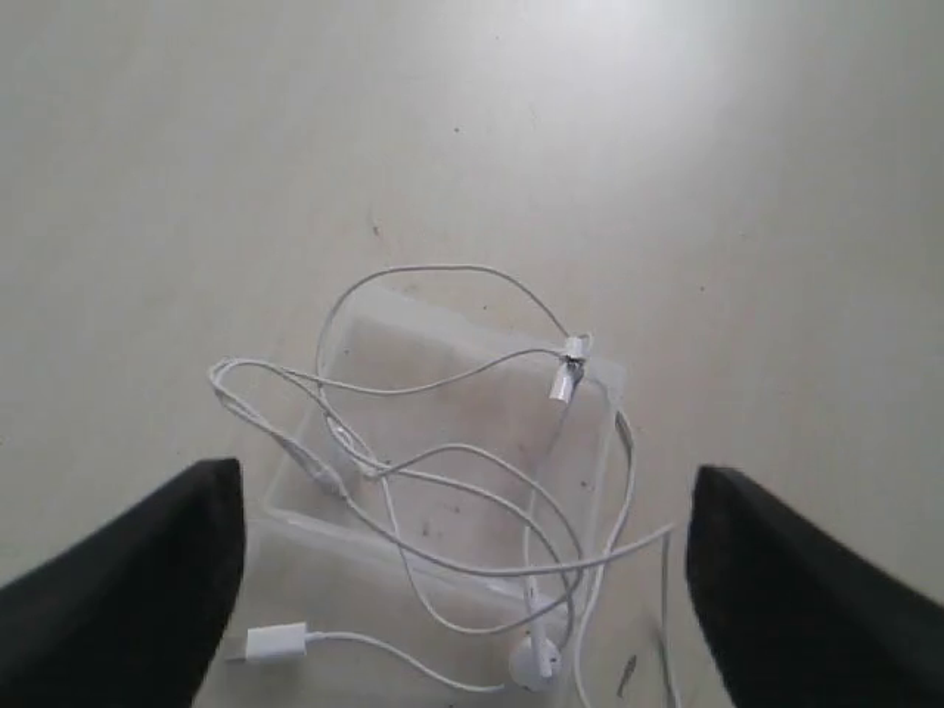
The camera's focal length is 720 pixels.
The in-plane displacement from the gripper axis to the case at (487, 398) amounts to 0.01 m to the right and 0.06 m down.
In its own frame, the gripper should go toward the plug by 0.06 m to the left and 0.10 m down.
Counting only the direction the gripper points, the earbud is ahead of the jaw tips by 0.08 m.
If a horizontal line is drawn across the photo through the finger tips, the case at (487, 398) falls above it.
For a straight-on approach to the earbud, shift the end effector 0.02 m to the right and 0.12 m down.
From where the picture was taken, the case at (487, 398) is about 0.28 m away.
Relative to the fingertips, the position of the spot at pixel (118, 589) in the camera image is lower.
